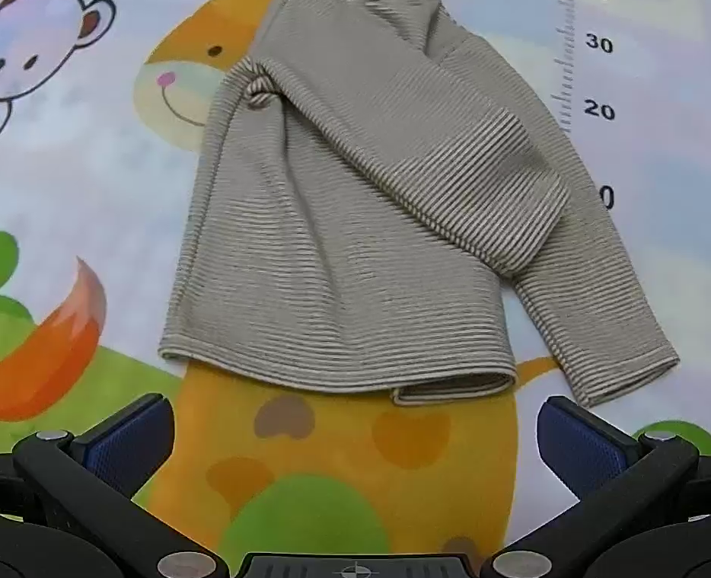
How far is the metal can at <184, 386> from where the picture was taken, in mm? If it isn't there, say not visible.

not visible

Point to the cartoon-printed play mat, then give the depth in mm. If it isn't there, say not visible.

<63, 126>, 459 mm

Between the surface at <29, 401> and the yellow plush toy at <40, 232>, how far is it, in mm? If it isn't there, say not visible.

not visible

